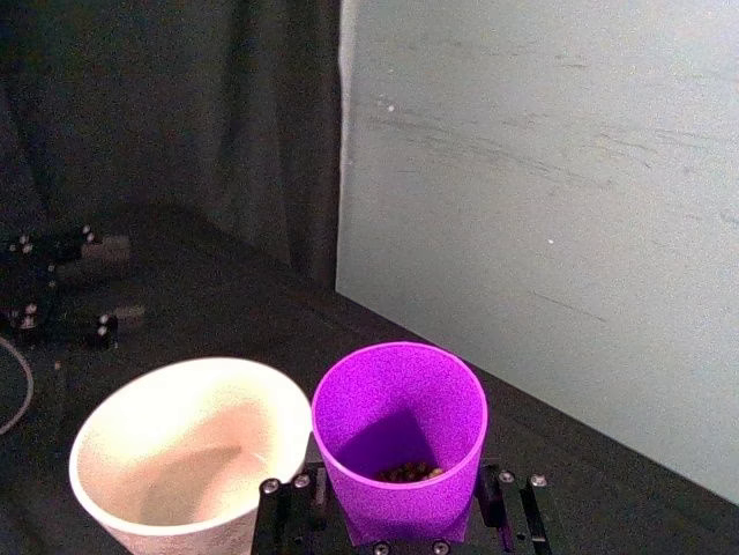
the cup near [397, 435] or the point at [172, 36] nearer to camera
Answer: the cup near [397, 435]
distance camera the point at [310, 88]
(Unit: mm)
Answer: approx. 793 mm
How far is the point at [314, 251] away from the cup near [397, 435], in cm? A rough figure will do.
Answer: approx. 77 cm
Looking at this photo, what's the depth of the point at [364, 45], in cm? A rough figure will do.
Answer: approx. 78 cm
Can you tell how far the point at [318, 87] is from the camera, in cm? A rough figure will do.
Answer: approx. 79 cm
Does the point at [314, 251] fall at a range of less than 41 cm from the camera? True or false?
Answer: false
